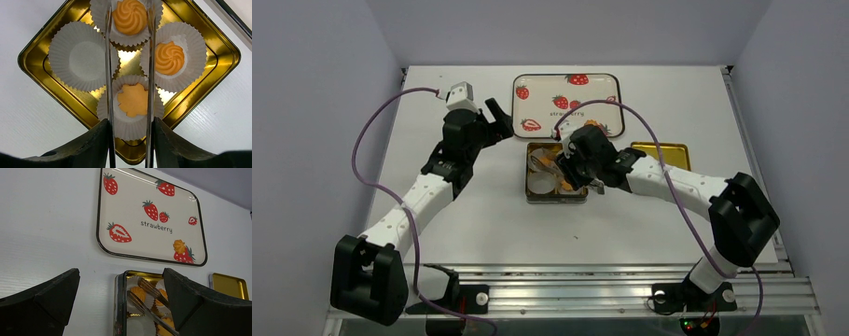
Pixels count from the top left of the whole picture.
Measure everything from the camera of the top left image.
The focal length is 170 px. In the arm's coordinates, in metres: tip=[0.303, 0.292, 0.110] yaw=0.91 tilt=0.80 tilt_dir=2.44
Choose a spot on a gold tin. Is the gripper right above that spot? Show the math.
Gold tin: at (42, 77)
Going straight down, the gripper lands at: (131, 111)
Error right in the picture ≈ -0.101 m
Error up in the picture ≈ 0.042 m
Picture right, in the arm's axes = (cos(yaw), sin(yaw)) = (cos(0.91), sin(0.91)) = (0.614, 0.790)
Picture up, in the arm's axes = (-sin(yaw), cos(yaw)) = (-0.790, 0.614)
Move = error right * picture right + error up * picture up = -0.101 * (0.614, 0.790) + 0.042 * (-0.790, 0.614) = (-0.095, -0.054) m
Goal = tip + move = (0.303, 0.292) + (-0.095, -0.054) = (0.208, 0.238) m
Length of the move = sqrt((-0.095)^2 + (-0.054)^2) = 0.109 m
Lined up (within 0.02 m)? 0.109 >= 0.02, so no
